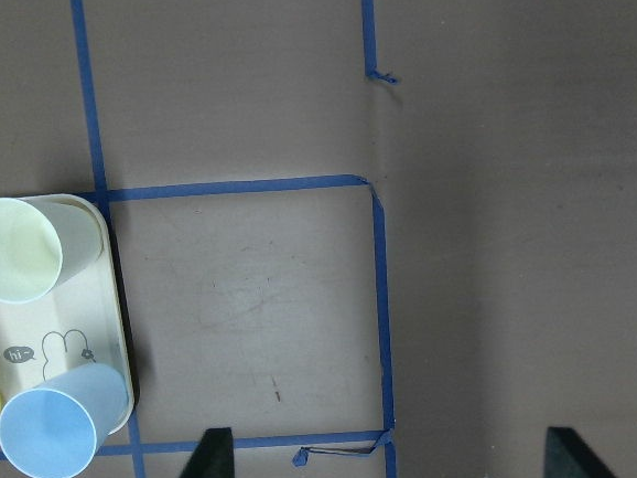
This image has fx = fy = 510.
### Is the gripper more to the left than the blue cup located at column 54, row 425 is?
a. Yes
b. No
b

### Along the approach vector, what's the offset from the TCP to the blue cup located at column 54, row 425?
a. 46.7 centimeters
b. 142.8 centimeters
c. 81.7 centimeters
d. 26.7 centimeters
d

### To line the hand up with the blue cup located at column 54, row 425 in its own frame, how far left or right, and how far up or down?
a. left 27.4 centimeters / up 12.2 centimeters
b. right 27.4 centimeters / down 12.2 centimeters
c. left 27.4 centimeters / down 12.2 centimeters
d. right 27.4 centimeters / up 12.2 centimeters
c

